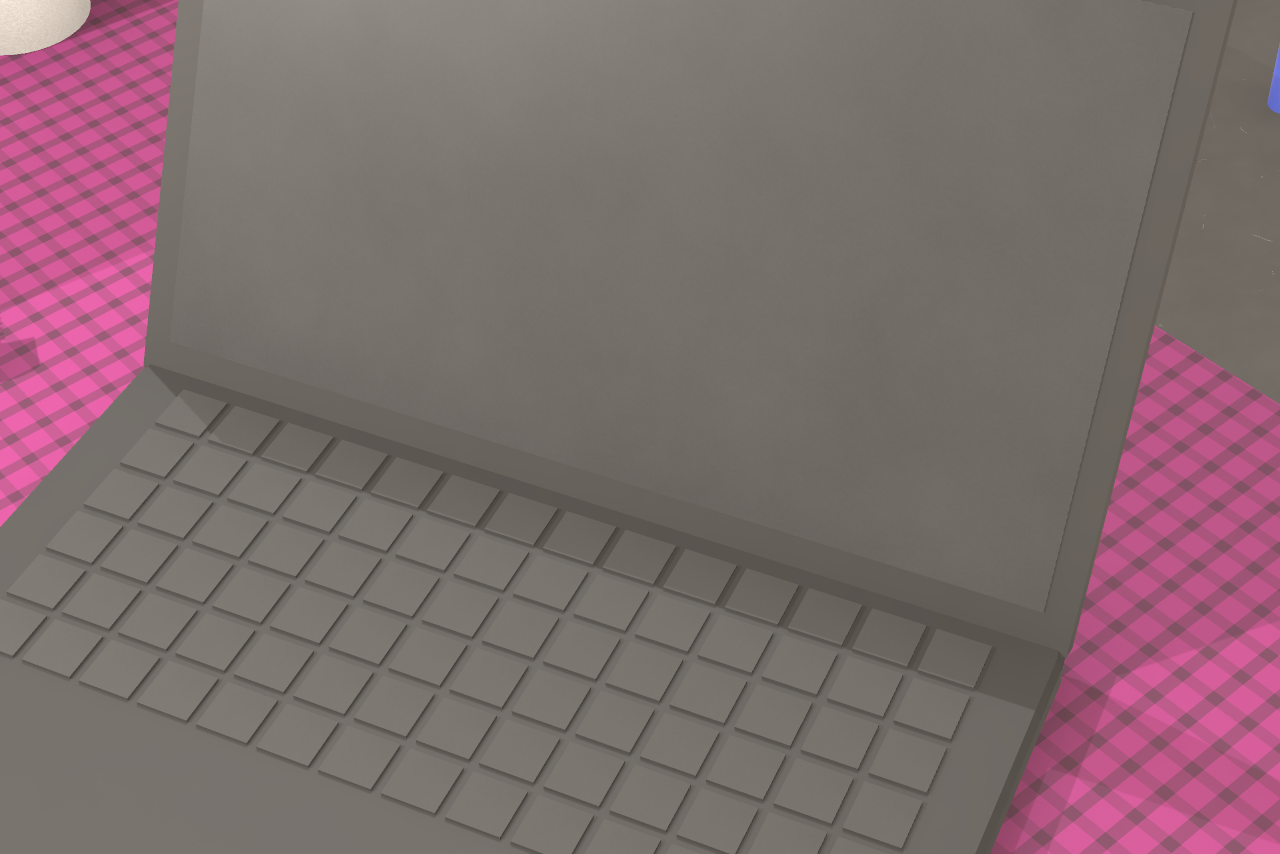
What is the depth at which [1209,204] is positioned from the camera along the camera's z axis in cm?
178.6

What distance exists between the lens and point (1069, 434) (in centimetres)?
59.8

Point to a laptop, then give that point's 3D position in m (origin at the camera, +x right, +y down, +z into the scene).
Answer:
(603, 427), at (-0.011, 0.000, 0.651)

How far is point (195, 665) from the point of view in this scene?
2.028 ft

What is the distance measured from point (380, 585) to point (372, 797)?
0.241 ft

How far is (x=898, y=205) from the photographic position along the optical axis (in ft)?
1.968

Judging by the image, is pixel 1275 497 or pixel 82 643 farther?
pixel 1275 497

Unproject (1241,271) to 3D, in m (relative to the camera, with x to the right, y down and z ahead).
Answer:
(0.464, -0.120, 1.726)

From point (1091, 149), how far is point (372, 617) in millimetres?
234

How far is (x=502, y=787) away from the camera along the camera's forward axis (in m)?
0.585

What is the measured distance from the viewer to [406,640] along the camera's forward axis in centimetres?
62.3

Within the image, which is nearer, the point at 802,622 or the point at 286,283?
the point at 802,622

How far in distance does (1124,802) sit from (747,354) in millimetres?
159

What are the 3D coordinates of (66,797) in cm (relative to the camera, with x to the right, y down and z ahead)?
(-15.0, 9.7, 58.7)

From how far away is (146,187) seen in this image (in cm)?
79.4

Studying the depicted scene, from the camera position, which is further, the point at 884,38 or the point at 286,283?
the point at 286,283

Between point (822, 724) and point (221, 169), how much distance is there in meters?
0.250

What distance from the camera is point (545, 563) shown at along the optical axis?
25.25 inches
